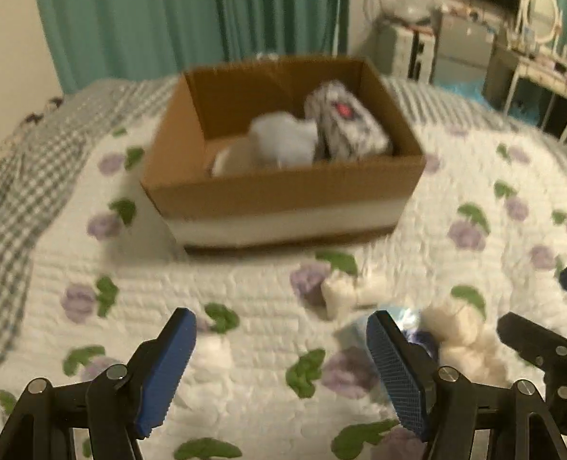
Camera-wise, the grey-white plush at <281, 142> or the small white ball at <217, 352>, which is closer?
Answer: small white ball
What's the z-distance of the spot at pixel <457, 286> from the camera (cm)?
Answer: 24.7
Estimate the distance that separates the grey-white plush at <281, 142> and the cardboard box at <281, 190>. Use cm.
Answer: 7.2
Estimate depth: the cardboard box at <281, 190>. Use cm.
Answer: 20.9
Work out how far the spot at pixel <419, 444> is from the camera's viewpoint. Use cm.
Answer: 13.2
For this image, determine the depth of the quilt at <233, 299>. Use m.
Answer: 0.248
